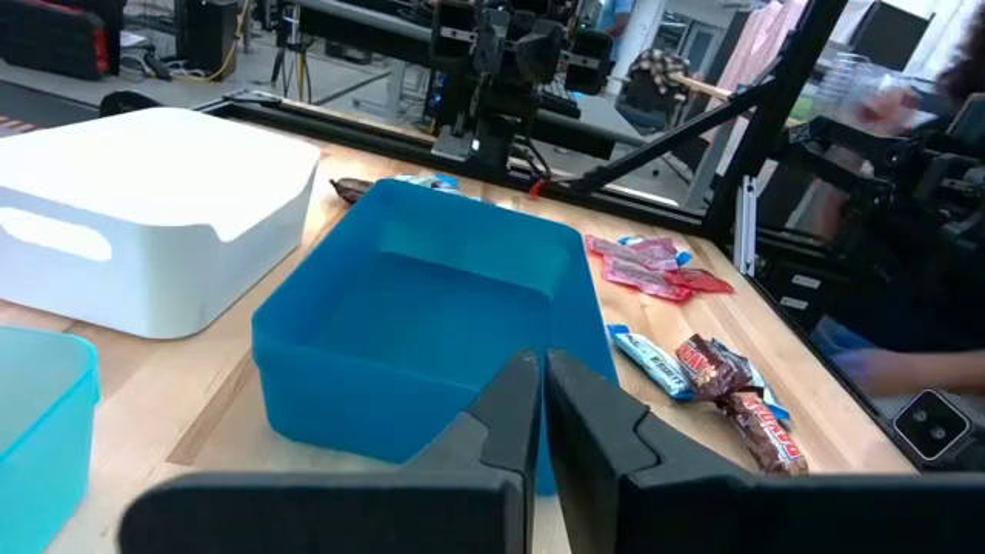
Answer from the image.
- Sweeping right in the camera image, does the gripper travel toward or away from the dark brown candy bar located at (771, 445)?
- Toward.
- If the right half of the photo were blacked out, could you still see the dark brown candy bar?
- No.
